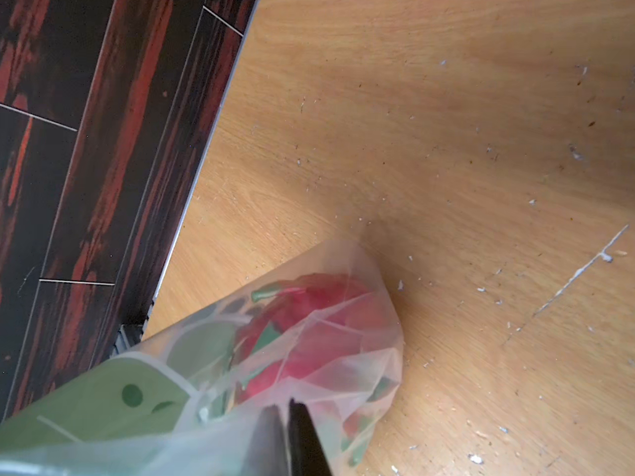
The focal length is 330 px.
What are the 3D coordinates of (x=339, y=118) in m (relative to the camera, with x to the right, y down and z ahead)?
(0.019, -0.108, 0.328)

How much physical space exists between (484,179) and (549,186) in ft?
0.12

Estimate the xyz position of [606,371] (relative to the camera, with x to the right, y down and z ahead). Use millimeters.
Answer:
(142, 62, 188)

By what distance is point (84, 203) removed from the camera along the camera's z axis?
0.48 metres

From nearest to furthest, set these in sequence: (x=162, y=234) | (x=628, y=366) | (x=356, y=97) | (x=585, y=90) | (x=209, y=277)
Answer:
(x=628, y=366), (x=585, y=90), (x=356, y=97), (x=209, y=277), (x=162, y=234)

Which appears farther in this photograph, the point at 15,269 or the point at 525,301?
the point at 15,269

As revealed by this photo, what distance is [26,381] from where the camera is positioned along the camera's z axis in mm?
527

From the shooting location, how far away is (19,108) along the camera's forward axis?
0.38 m

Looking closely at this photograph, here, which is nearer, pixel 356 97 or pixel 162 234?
pixel 356 97

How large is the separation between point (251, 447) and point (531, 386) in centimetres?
18.7

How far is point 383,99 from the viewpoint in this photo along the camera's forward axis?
0.30m

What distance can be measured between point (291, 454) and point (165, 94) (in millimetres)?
541

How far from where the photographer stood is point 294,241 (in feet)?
1.12

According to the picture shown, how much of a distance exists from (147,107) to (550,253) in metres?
0.52

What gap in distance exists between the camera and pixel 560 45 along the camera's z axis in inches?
8.78

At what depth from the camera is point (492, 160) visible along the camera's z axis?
0.24 m

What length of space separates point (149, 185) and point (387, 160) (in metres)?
0.42

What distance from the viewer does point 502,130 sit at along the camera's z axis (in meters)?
0.23

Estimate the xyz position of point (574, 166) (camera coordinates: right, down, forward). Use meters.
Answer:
(0.142, -0.038, 0.209)

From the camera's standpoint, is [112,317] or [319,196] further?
[112,317]

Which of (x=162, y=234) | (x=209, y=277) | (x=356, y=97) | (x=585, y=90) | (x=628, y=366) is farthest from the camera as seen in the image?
(x=162, y=234)

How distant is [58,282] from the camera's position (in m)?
0.50

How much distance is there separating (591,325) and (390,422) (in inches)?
5.26
